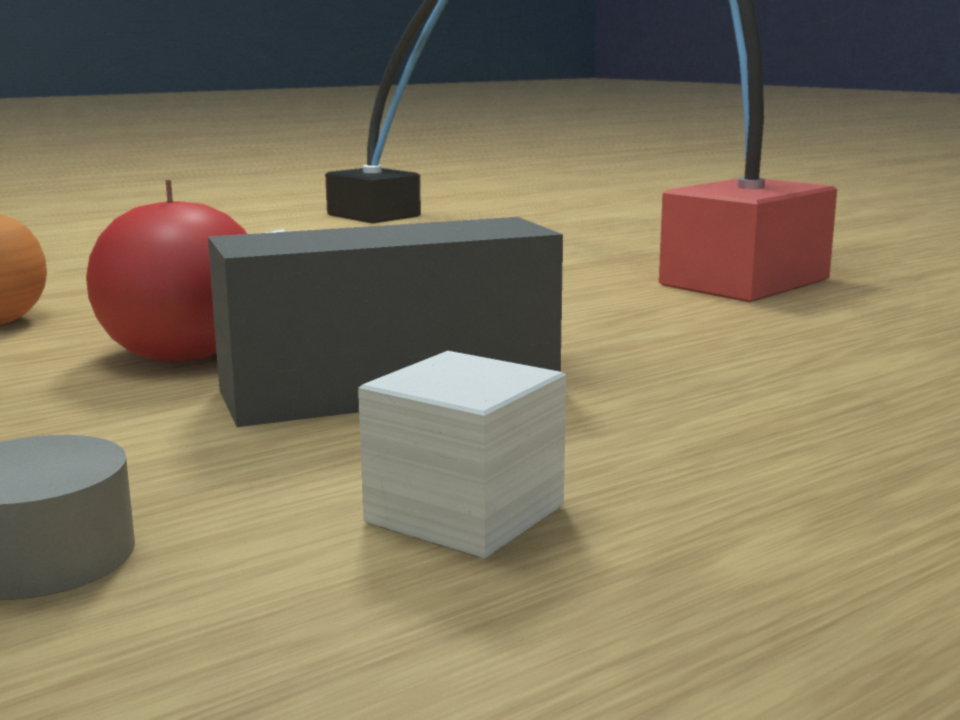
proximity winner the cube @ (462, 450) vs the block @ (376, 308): The cube
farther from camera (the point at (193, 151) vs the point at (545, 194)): The point at (193, 151)
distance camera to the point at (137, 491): 36 centimeters
